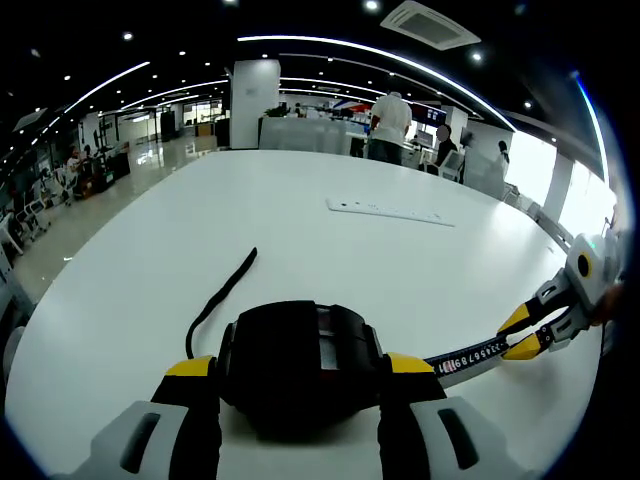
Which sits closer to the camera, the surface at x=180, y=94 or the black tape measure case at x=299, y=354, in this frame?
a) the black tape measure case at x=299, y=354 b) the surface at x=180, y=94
a) the black tape measure case at x=299, y=354
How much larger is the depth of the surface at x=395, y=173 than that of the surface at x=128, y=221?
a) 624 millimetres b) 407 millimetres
b) 407 millimetres
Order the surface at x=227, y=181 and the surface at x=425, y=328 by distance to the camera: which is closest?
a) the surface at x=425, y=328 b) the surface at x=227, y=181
a) the surface at x=425, y=328
